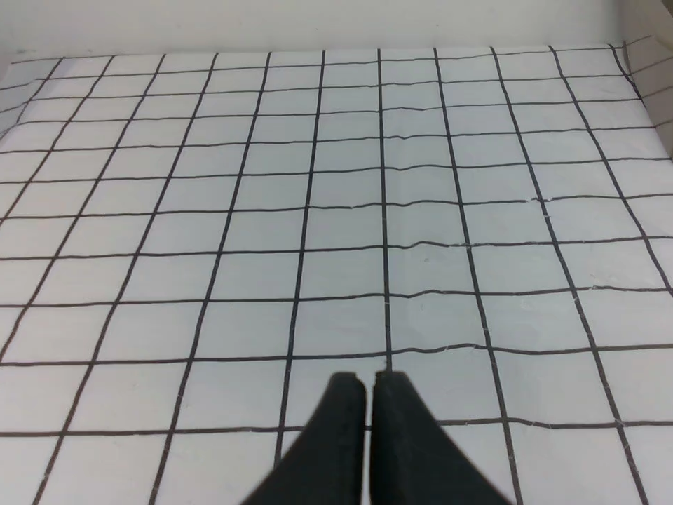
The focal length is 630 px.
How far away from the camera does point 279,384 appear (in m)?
0.351

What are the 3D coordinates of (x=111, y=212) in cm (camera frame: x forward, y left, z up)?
(47.8, 16.8, 2.9)

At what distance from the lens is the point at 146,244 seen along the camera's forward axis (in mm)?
449

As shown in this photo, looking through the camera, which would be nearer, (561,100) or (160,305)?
(160,305)

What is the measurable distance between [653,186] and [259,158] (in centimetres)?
30.6

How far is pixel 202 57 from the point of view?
0.683 m

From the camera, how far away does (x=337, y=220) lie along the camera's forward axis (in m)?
0.458

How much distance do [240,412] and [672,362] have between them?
238mm

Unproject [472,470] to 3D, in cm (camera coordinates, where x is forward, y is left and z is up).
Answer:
(8.0, -1.7, -2.8)

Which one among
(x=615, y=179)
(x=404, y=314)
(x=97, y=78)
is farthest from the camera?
(x=97, y=78)

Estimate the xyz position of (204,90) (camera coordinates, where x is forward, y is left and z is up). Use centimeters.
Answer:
(62.2, 12.8, 15.8)

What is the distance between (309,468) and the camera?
81 millimetres

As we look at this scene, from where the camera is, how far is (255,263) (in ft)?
1.407

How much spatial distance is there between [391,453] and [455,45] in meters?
0.647

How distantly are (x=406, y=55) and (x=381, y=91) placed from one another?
83 mm

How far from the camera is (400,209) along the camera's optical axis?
46.4 cm

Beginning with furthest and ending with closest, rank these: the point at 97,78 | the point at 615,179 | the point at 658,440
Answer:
the point at 97,78 > the point at 615,179 > the point at 658,440

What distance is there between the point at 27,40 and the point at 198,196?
1.163 ft

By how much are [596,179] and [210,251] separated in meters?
0.294

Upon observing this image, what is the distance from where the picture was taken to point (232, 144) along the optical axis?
21.41 inches

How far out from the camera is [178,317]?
395 millimetres

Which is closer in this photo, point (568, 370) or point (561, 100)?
point (568, 370)

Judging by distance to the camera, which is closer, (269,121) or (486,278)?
(486,278)
